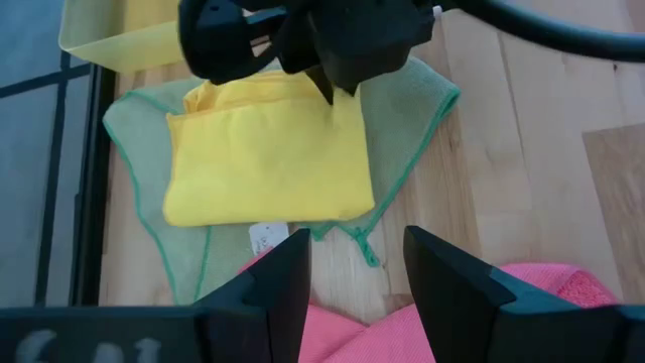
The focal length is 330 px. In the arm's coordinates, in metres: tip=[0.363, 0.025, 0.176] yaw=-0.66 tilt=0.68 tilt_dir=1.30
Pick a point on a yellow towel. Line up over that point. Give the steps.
Yellow towel: pixel (269, 147)
Where the gripper would land: (402, 262)
Offset right in the image ≈ -0.107 m
Offset up in the image ≈ 0.100 m
Image right, in the arm's axes = (cos(yaw), sin(yaw)) = (cos(-0.66), sin(-0.66)) = (0.790, -0.613)
Image up, in the arm's axes = (-sin(yaw), cos(yaw)) = (0.613, 0.790)
Move = offset right × image right + offset up × image up = -0.107 × (0.790, -0.613) + 0.100 × (0.613, 0.790) = (-0.023, 0.145) m
Target = tip + move = (0.363, 0.025) + (-0.023, 0.145) = (0.340, 0.170) m
Length of the move = √((-0.023)² + 0.145²) = 0.147 m
Already lined up (within 0.02 m)? 0.147 ≥ 0.02, so no
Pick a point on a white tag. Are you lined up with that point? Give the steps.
White tag: pixel (267, 233)
Where the gripper would land: (402, 262)
Offset right in the image ≈ -0.118 m
Offset up in the image ≈ 0.027 m
Image right, in the arm's axes = (cos(yaw), sin(yaw)) = (cos(-0.66), sin(-0.66)) = (0.790, -0.613)
Image up, in the arm's axes = (-sin(yaw), cos(yaw)) = (0.613, 0.790)
Move = offset right × image right + offset up × image up = -0.118 × (0.790, -0.613) + 0.027 × (0.613, 0.790) = (-0.077, 0.094) m
Target = tip + move = (0.363, 0.025) + (-0.077, 0.094) = (0.286, 0.119) m
Length of the move = √((-0.077)² + 0.094²) = 0.122 m
Lined up (within 0.02 m)? 0.122 ≥ 0.02, so no
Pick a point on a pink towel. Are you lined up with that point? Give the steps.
Pink towel: pixel (339, 342)
Where the gripper would land: (402, 262)
Offset right in the image ≈ -0.056 m
Offset up in the image ≈ -0.065 m
Image right, in the arm's axes = (cos(yaw), sin(yaw)) = (cos(-0.66), sin(-0.66)) = (0.790, -0.613)
Image up, in the arm's axes = (-sin(yaw), cos(yaw)) = (0.613, 0.790)
Move = offset right × image right + offset up × image up = -0.056 × (0.790, -0.613) + (-0.065) × (0.613, 0.790) = (-0.084, -0.017) m
Target = tip + move = (0.363, 0.025) + (-0.084, -0.017) = (0.279, 0.008) m
Length of the move = √((-0.084)² + (-0.017)²) = 0.086 m
Lined up (within 0.02 m)? 0.086 ≥ 0.02, so no
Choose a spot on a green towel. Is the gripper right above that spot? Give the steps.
Green towel: pixel (408, 97)
Where the gripper would land: (402, 262)
Offset right in the image ≈ 0.016 m
Offset up in the image ≈ 0.142 m
Image right, in the arm's axes = (cos(yaw), sin(yaw)) = (cos(-0.66), sin(-0.66)) = (0.790, -0.613)
Image up, in the arm's axes = (-sin(yaw), cos(yaw)) = (0.613, 0.790)
Move = offset right × image right + offset up × image up = 0.016 × (0.790, -0.613) + 0.142 × (0.613, 0.790) = (0.100, 0.102) m
Target = tip + move = (0.363, 0.025) + (0.100, 0.102) = (0.463, 0.127) m
Length of the move = √(0.100² + 0.102²) = 0.143 m
Lined up (within 0.02 m)? 0.143 ≥ 0.02, so no
